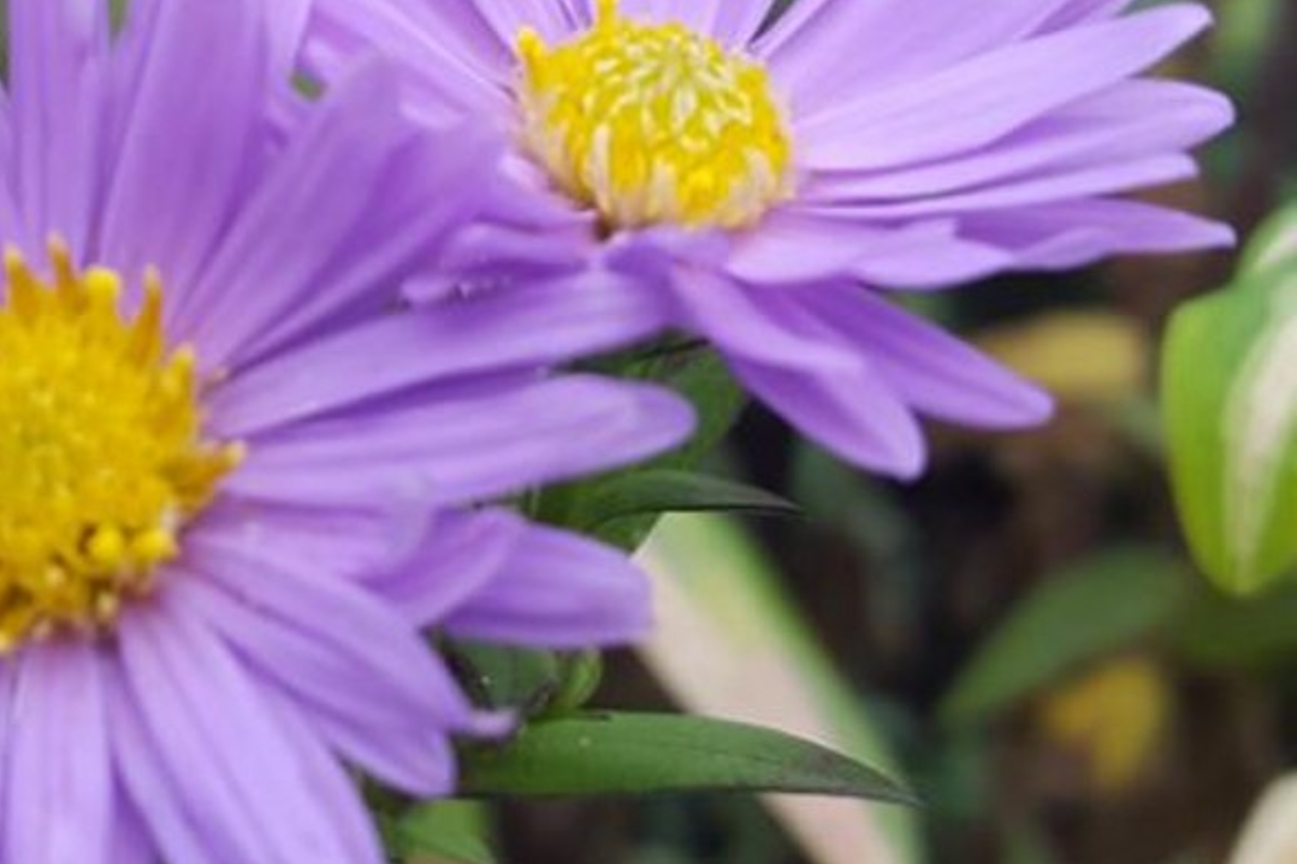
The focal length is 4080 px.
What is the depth value of the yellow disc floret seen at 27,454?
(A) 4.8 inches
(B) 7.8 inches
(A) 4.8 inches
Along the viewing direction, how far away is the green leaf seen at 667,760?
(A) 4.8 inches
(B) 2.9 inches
(C) 1.7 inches
(A) 4.8 inches
